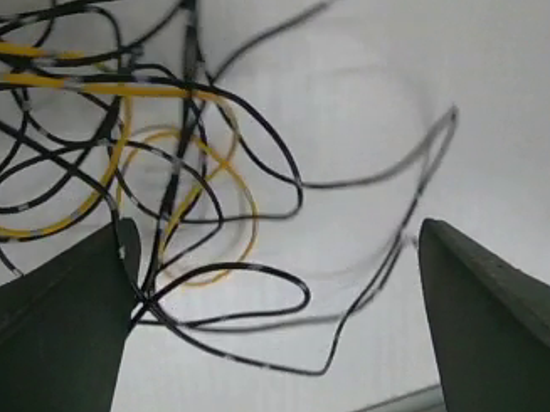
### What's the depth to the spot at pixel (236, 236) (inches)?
8.7 inches, roughly.

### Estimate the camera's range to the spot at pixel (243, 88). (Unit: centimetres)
About 19.5 centimetres from the camera.

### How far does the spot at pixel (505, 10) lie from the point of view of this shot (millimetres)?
Depth: 213 millimetres.

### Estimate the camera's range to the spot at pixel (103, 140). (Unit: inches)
It's 7.4 inches away.

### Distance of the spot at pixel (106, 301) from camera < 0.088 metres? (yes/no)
No

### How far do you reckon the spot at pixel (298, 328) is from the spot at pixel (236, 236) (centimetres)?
My estimate is 5.2 centimetres.

